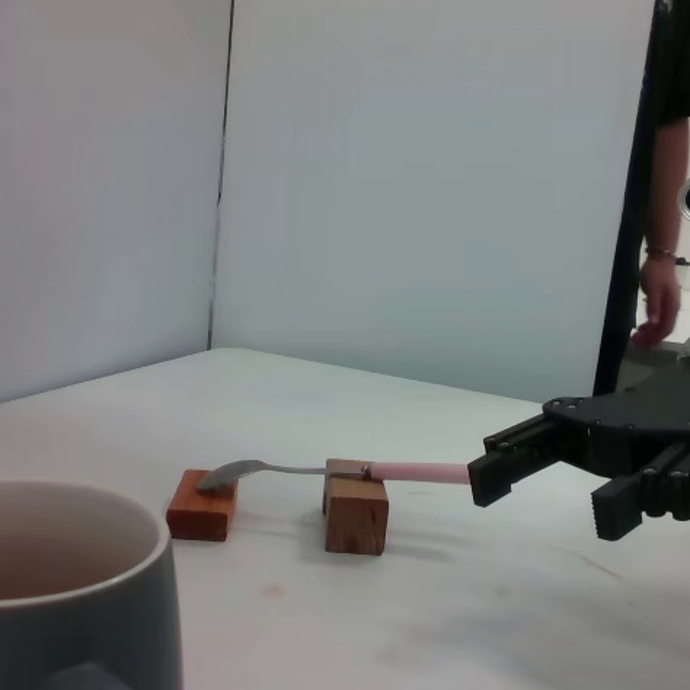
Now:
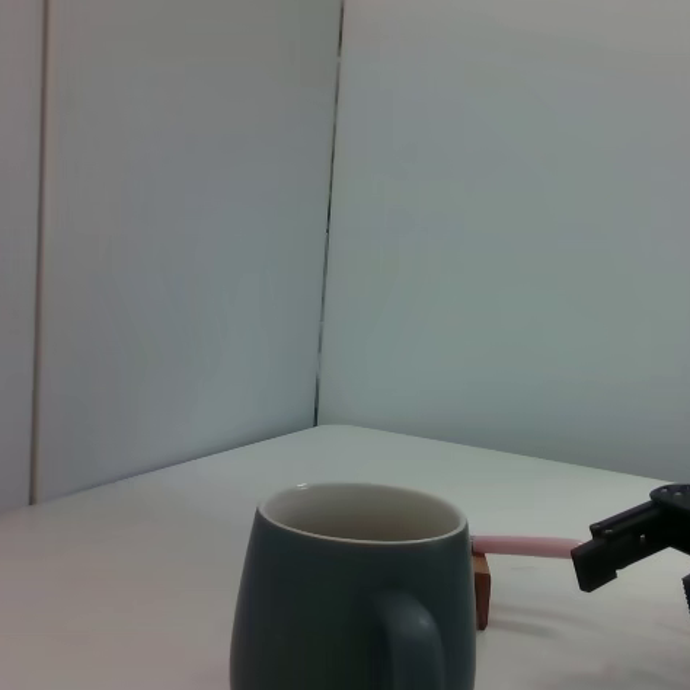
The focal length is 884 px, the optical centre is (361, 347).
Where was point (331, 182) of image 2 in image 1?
[224, 91]
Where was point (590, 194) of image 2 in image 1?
[492, 115]
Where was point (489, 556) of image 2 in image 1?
[387, 483]
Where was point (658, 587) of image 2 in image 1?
[548, 509]
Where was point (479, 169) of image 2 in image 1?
[380, 84]
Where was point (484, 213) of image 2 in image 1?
[384, 131]
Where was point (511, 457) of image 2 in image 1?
[406, 382]
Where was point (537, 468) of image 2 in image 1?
[432, 392]
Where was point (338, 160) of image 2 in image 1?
[231, 68]
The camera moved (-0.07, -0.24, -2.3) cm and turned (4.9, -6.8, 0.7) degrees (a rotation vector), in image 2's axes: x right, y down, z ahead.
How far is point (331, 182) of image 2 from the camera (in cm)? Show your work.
In image 1: (224, 91)
Lens distortion: small
Corrected for the turn = (224, 91) rotated by (-4.9, 6.8, -0.7) degrees = (329, 175)
Disparity in y = 175 - 182 = -7 px, too small to triangulate
Estimated depth: about 91.2 cm
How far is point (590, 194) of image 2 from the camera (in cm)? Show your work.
In image 1: (492, 115)
Lens distortion: small
Corrected for the turn = (492, 115) rotated by (-4.9, 6.8, -0.7) degrees = (596, 187)
Disparity in y = 187 - 194 = -7 px, too small to triangulate
Estimated depth: about 81.1 cm
